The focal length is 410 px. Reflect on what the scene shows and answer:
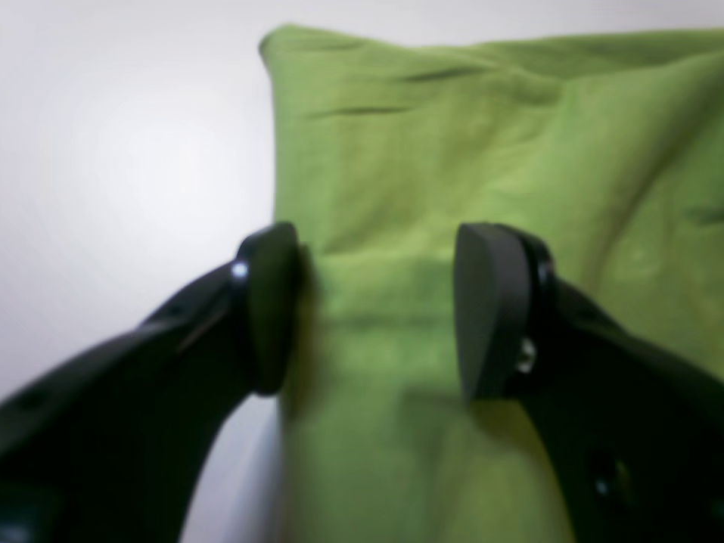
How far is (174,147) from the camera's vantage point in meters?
0.155

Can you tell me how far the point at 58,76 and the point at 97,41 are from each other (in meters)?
0.020

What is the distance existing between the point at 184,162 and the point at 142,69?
0.142ft

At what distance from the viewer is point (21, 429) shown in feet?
0.162

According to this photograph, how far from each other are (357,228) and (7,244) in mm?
125

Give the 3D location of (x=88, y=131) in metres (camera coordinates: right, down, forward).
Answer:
(-0.101, -0.052, 0.156)

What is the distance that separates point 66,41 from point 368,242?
146mm

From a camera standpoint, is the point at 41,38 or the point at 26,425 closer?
the point at 26,425

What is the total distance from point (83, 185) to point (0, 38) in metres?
0.070

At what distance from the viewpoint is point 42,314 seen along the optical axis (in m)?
0.142

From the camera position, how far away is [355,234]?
0.394 ft

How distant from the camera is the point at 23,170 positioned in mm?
152

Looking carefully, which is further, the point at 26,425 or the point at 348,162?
the point at 348,162

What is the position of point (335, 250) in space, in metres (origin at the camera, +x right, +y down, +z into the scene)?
(-0.007, -0.006, 0.119)

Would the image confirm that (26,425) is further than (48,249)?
No

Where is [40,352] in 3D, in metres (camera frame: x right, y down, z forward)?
(-0.106, 0.027, 0.139)

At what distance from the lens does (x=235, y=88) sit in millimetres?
161

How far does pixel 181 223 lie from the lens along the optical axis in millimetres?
149

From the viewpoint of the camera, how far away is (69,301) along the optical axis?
0.143 meters

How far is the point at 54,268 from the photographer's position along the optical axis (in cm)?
14.5

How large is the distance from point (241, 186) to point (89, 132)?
60 millimetres
